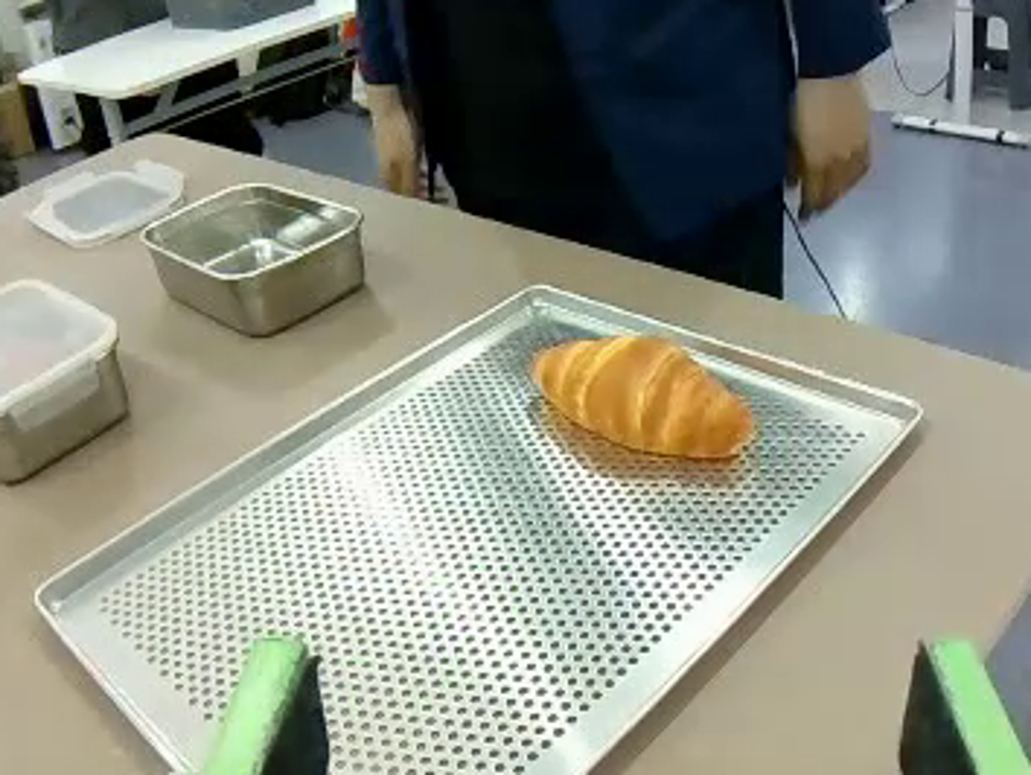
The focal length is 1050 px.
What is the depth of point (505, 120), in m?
0.87
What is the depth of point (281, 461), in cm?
60.9
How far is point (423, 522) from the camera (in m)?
0.55
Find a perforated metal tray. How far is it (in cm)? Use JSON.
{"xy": [499, 578], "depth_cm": 50.9}
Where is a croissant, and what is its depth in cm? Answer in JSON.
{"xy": [633, 388], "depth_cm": 57.1}
